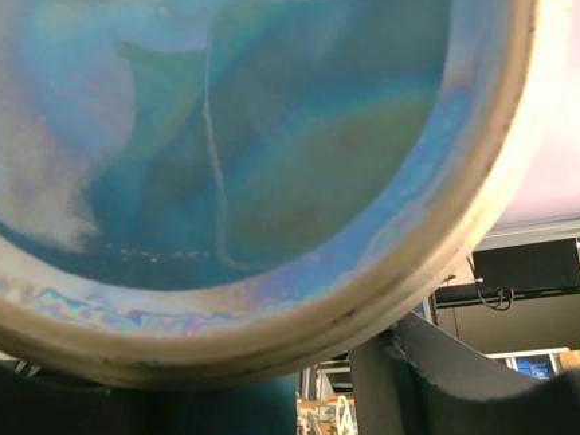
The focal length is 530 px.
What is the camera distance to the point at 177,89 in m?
0.064

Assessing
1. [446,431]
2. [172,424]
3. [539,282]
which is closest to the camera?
[446,431]

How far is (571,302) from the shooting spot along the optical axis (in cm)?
420.9

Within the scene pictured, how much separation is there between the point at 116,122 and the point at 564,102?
2.770ft

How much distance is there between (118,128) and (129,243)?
1.5cm

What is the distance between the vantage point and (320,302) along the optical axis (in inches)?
2.52

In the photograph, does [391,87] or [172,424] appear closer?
[391,87]

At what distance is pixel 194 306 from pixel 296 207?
0.018m

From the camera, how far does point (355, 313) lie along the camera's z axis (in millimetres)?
64

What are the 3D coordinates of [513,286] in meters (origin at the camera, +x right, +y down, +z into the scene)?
(0.451, 0.139, 1.053)

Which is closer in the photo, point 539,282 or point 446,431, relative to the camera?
point 446,431

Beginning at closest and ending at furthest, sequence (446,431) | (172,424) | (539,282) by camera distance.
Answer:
(446,431) < (172,424) < (539,282)

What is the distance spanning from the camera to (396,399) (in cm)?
7.3

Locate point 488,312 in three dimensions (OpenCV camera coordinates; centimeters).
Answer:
(166.5, 79.3, 440.6)

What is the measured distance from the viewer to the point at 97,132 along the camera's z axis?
65 millimetres

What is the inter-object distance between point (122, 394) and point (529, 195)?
921mm

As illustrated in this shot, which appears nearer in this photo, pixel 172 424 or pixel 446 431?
pixel 446 431

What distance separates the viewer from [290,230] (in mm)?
67

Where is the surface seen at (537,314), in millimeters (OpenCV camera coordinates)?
(2008, 787, 4236)

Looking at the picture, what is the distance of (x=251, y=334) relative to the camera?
65 mm

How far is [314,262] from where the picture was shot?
6.6cm

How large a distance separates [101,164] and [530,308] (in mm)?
4746
